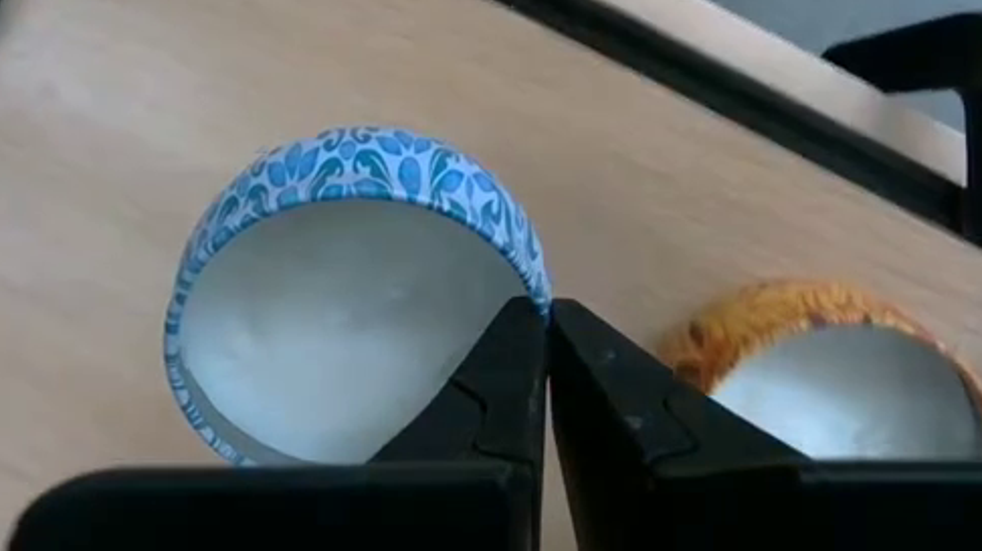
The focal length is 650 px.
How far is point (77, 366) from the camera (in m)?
0.148
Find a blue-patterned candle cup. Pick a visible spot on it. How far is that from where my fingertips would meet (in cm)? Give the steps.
Where the fingertips would meet: pixel (554, 322), depth ≈ 10.9 cm
Blue-patterned candle cup: pixel (364, 251), depth ≈ 10.7 cm
Forward = object depth − fingertip depth = 10.7 − 10.9 = -0.2 cm
Right of the fingertips ≈ -3.1 cm
Down from the fingertips ≈ -1.2 cm
Straight-line distance = √(forward² + right² + down²) = √((-0.2)² + (-3.1)² + (-1.2)²) = 3.3 cm
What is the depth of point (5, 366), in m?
0.148
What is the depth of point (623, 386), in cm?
7.2
